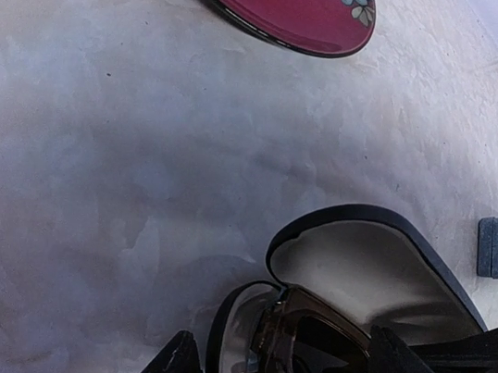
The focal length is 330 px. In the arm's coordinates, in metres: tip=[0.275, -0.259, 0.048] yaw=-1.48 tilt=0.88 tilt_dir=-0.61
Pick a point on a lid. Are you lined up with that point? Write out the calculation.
Lid: pixel (311, 7)
Going straight down, the gripper lands at: (284, 345)
Offset right in the image: about 0.048 m
Offset up in the image: about 0.168 m
Image right, in the arm's axes = (cos(yaw), sin(yaw)) = (cos(-1.48), sin(-1.48)) = (0.091, -0.996)
Image up, in the arm's axes = (-sin(yaw), cos(yaw)) = (0.996, 0.091)
Move = offset right * image right + offset up * image up = 0.048 * (0.091, -0.996) + 0.168 * (0.996, 0.091) = (0.172, -0.033) m
New position = tip + move = (0.275, -0.259) + (0.172, -0.033) = (0.447, -0.292) m
Distance to move = sqrt(0.172^2 + (-0.033)^2) = 0.175 m
Lined up (within 0.02 m)? 0.175 >= 0.02, so no
